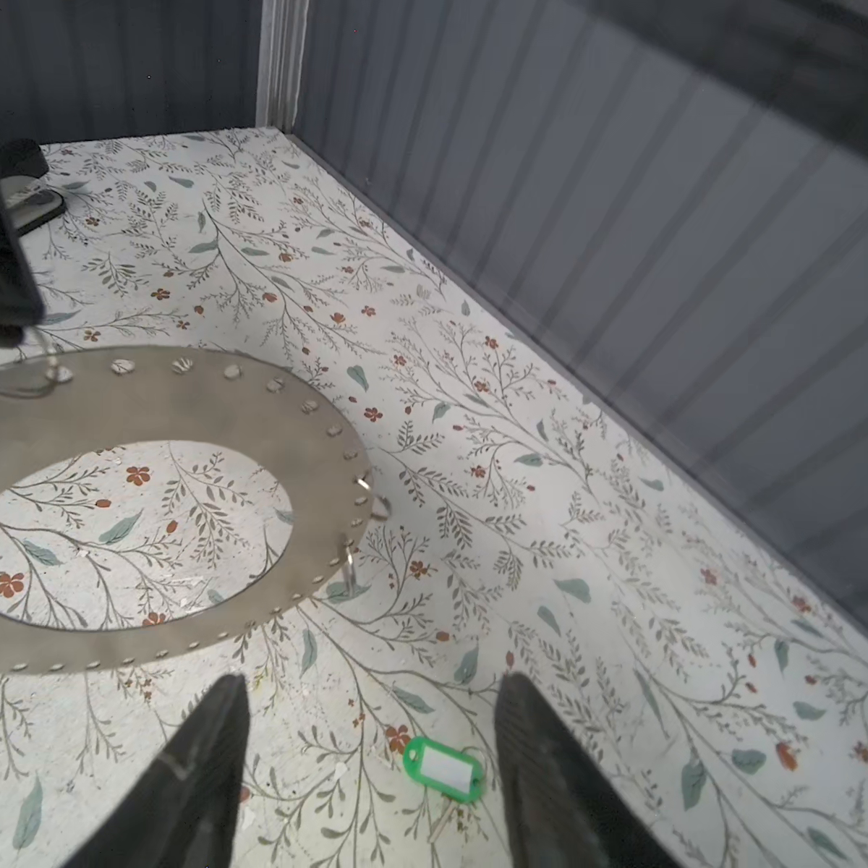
If I'm the end effector, what's the offset to the green tag from my fingertips (metres)?
Answer: 0.042 to the right / 0.213 down / 0.109 forward
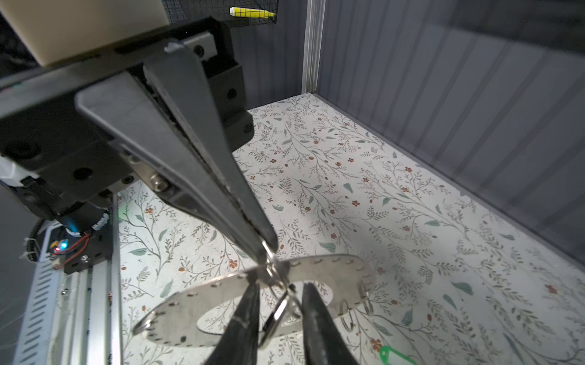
If I'm the end effector, what's the offset to the green tag at column 395, row 352 from my fingertips (metres)?
Answer: 0.161 to the right / 0.245 down / 0.089 forward
